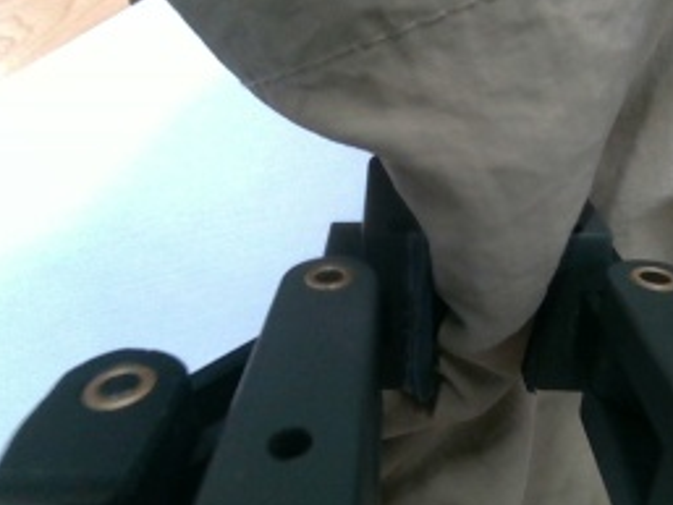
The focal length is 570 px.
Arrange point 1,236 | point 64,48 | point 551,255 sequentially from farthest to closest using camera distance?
point 64,48
point 1,236
point 551,255

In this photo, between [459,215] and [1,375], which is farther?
[1,375]

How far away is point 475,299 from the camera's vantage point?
0.283ft

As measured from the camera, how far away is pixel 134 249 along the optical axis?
0.269 meters

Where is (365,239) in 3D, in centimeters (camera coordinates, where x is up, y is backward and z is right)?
(0.2, -9.2, 0.5)

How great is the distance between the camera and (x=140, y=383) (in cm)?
6.8

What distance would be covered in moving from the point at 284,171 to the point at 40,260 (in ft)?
0.374

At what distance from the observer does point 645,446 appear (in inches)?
2.72

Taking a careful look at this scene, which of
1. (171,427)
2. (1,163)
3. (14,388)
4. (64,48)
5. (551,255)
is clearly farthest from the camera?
(64,48)

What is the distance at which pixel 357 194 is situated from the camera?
0.945 ft

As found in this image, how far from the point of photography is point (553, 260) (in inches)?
3.34

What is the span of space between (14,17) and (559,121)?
411 mm

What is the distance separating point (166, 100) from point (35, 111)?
0.063 meters

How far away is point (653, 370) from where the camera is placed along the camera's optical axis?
0.062 metres

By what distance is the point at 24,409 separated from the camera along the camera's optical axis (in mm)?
229

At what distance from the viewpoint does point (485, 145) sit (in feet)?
0.236

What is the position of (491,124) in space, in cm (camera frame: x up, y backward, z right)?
(1.7, -7.1, 2.0)

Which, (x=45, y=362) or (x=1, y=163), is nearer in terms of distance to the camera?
(x=45, y=362)

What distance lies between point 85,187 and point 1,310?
0.067 meters

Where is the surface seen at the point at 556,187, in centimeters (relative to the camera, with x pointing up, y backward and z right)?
(0.9, -7.7, 3.1)

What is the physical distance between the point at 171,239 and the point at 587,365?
8.67 inches

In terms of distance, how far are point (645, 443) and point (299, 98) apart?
0.212 feet
